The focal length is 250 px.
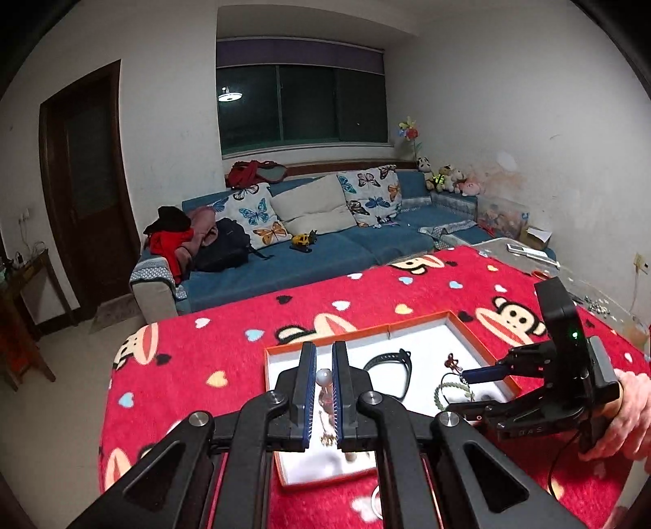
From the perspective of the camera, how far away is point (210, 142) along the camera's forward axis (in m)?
1.524

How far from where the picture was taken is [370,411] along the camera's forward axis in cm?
7.4

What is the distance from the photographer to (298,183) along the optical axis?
71.49 inches

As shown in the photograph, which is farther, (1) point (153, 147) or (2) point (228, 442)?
(1) point (153, 147)

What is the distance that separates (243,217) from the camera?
1.582m

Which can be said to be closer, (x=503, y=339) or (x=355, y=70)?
(x=503, y=339)

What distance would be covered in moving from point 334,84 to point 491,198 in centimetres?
214.4

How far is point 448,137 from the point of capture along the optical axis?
1.980 m

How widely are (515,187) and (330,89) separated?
2.220 metres

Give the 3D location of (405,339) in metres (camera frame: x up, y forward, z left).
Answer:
(-0.088, 0.367, -0.123)

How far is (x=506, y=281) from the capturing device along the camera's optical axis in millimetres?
491

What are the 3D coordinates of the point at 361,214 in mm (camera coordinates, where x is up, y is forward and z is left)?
(534, 1872, -269)

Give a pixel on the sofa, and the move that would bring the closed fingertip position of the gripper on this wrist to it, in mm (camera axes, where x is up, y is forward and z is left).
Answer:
[325, 239], offset (324, 1509, 4)

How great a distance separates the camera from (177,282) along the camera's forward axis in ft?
3.799

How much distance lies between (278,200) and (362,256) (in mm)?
751

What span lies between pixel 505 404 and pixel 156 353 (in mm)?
499

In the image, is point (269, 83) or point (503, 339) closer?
point (503, 339)

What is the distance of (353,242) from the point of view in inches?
62.02

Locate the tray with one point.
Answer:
(270, 366)
